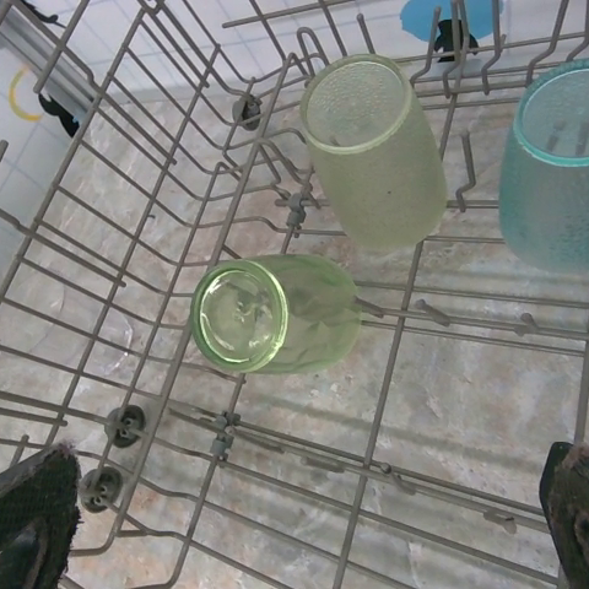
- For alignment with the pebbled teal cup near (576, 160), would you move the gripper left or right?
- right
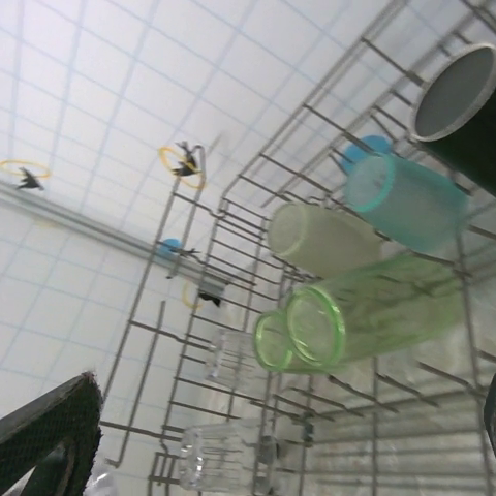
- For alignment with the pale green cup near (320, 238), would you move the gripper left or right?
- right
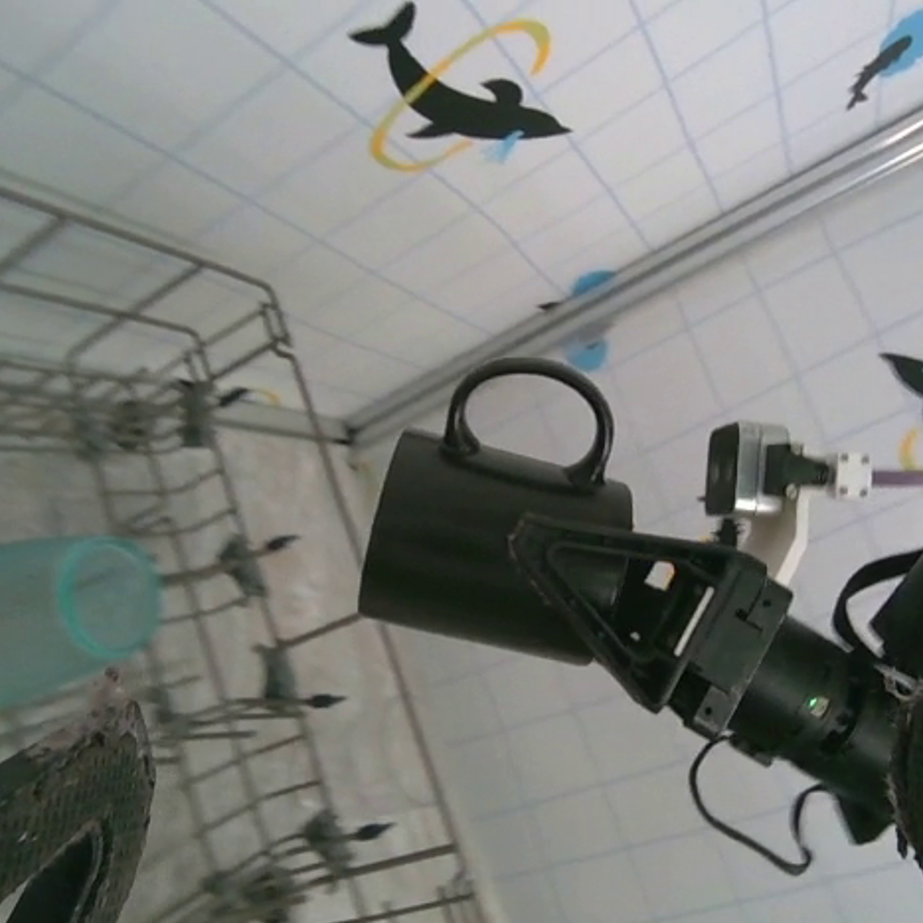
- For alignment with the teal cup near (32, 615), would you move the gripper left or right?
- left
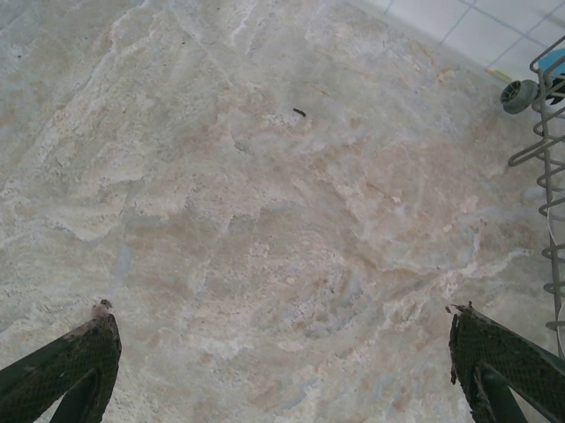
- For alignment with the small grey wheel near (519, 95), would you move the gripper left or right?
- right
